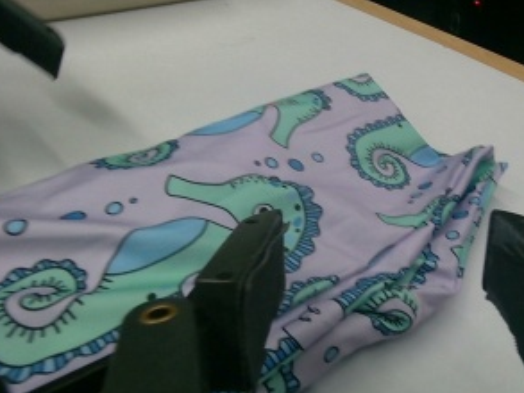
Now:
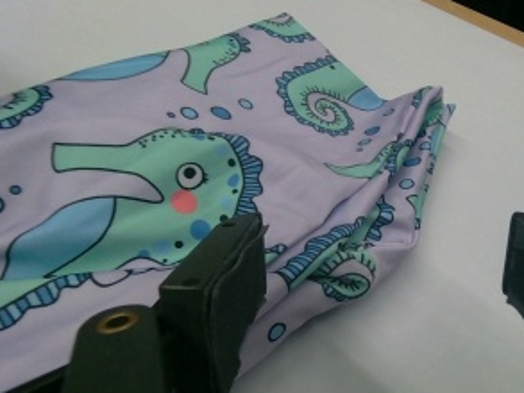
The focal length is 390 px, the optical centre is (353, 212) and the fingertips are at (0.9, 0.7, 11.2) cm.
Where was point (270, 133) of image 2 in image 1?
[334, 184]
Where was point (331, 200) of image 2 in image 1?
[378, 246]
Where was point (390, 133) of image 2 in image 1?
[440, 188]
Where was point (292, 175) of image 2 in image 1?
[346, 222]
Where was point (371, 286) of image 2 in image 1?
[413, 324]
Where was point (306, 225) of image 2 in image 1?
[355, 265]
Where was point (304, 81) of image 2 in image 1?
[372, 137]
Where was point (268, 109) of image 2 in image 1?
[336, 162]
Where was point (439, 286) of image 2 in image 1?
[476, 333]
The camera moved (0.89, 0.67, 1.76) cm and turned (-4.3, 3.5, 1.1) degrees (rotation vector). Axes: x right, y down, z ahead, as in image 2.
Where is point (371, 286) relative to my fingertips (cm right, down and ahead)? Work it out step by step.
Match in image 1: (413, 324)
Lens distortion: small
Corrected for the turn = (413, 324) rotated by (4.3, -3.5, -1.1) degrees = (390, 291)
Parallax in x = 390 − 371 = 19 px
Pixels from centre = 390 − 353 = 37 px
Depth = (focal length × move right − pixels from centre × move ahead) / parallax = (390 × 0.89 − 37 × 1.76) / 19 = (347.1 − 65.12) / 19 = 281.98 / 19 = 14.8 cm
Right of the camera = (x − centre x) × depth / focal length = (371 − 353) × 14.8 / 390 = 0.7 cm
Down from the camera = (y − centre y) × depth / focal length = (286 − 212) × 14.8 / 390 = 2.8 cm
Offset = (right, down, depth) − fingertips = (0.7, 2.8, 14.8) − (0.9, 0.7, 11.2) = (-0.2, 2.1, 3.6) cm
Between the fingers? no
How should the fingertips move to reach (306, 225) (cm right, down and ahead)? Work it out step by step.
Match in image 1: (355, 265)
Lens distortion: small
Corrected for the turn = (355, 265) rotated by (4.3, -3.5, -1.1) degrees = (332, 236)
Parallax in x = 332 − 306 = 26 px
Pixels from centre = 332 − 353 = -21 px
Depth = (focal length × move right − pixels from centre × move ahead) / parallax = (390 × 0.89 − (-21) × 1.76) / 26 = (347.1 − (-36.96)) / 26 = 384.06 / 26 = 14.8 cm
Right of the camera = (x − centre x) × depth / focal length = (306 − 353) × 14.8 / 390 = -1.8 cm
Down from the camera = (y − centre y) × depth / focal length = (225 − 212) × 14.8 / 390 = 0.5 cm
Offset = (right, down, depth) − fingertips = (-1.8, 0.5, 14.8) − (0.9, 0.7, 11.2) = (-2.7, -0.2, 3.6) cm
Between the fingers? no
